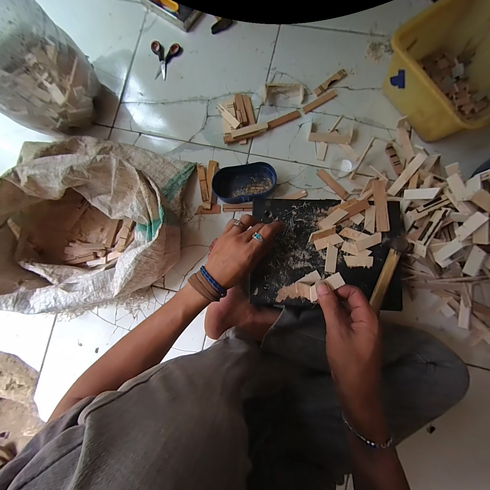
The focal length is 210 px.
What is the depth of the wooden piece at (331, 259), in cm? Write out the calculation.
Endpoints: (333, 245), (329, 273)
Actual size ≈ 5.4 cm
Size in the image = √((333 - 329)² + (273 - 245)²) = 28 px
Depth = focal length × actual size / size in the image = 210 × 5.4 / 28 = 40.5 cm
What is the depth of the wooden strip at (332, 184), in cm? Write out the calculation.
Endpoints: (318, 170), (347, 198)
Actual size ≈ 10.4 cm
Size in the image = √((347 - 318)² + (198 - 170)²) = 40 px
Depth = focal length × actual size / size in the image = 210 × 10.4 / 40 = 54.6 cm
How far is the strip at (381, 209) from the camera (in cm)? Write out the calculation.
Endpoints: (378, 179), (383, 232)
Actual size ≈ 10.0 cm
Size in the image = √((383 - 378)² + (232 - 179)²) = 53 px
Depth = focal length × actual size / size in the image = 210 × 10.0 / 53 = 39.6 cm
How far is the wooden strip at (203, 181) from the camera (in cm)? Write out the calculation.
Endpoints: (200, 164), (205, 202)
Actual size ≈ 10.3 cm
Size in the image = √((205 - 200)² + (202 - 164)²) = 38 px
Depth = focal length × actual size / size in the image = 210 × 10.3 / 38 = 56.9 cm
